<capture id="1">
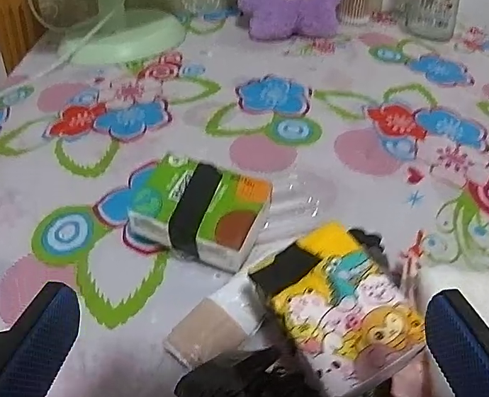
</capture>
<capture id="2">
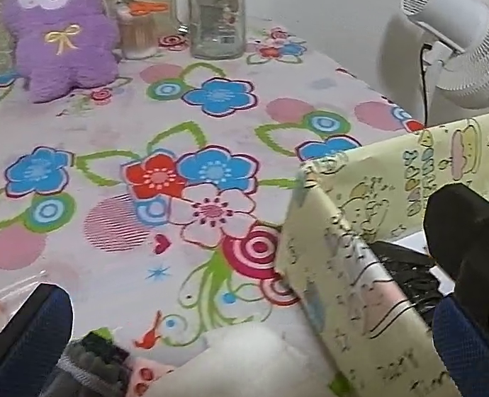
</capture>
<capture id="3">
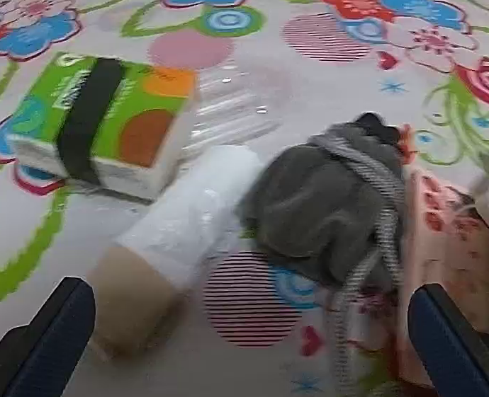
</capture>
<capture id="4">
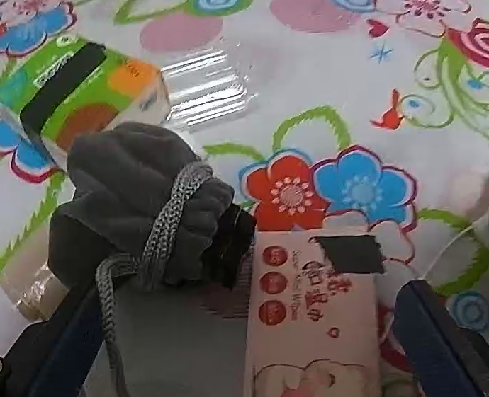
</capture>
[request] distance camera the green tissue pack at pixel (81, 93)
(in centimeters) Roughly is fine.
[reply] 17 centimetres
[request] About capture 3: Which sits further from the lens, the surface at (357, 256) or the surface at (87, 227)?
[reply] The surface at (87, 227)
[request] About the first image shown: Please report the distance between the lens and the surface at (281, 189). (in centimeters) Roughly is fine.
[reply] 31 centimetres
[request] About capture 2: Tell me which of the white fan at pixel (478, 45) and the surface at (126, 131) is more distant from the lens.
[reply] The white fan at pixel (478, 45)
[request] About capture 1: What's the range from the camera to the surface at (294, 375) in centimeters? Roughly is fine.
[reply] 18 centimetres
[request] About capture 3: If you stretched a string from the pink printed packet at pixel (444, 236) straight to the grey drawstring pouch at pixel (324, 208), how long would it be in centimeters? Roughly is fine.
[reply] 4 centimetres
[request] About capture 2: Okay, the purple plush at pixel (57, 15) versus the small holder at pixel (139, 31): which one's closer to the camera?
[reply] The purple plush
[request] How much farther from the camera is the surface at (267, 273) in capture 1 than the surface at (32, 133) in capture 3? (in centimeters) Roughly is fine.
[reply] 3 centimetres
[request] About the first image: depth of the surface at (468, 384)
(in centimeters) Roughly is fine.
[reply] 8 centimetres
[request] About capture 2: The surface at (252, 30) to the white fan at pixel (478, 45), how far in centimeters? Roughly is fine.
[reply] 41 centimetres
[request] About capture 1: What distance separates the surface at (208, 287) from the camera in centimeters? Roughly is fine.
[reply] 25 centimetres
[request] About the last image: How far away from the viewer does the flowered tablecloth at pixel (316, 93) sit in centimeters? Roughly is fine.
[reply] 20 centimetres
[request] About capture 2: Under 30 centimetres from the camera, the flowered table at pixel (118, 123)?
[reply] No
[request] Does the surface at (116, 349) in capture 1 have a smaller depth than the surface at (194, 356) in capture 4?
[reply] No
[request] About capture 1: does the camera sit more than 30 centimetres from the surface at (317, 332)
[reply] No
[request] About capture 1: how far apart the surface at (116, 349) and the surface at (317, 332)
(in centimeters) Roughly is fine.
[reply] 11 centimetres
